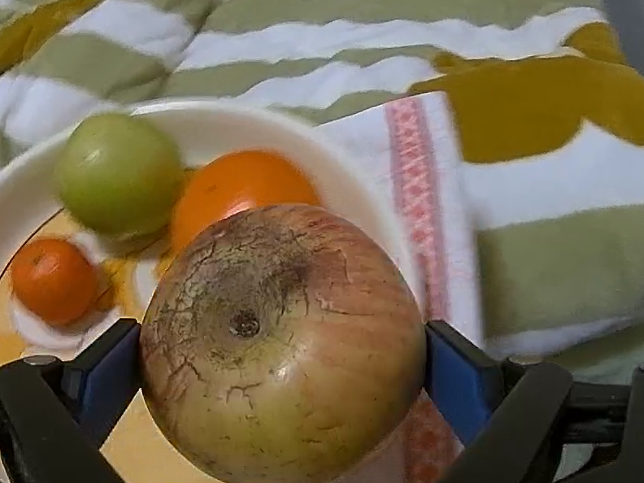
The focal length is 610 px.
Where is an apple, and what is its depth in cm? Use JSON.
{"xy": [284, 345], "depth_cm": 11.0}
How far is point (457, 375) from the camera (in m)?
0.108
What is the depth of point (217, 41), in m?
0.687
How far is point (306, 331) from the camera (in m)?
0.110
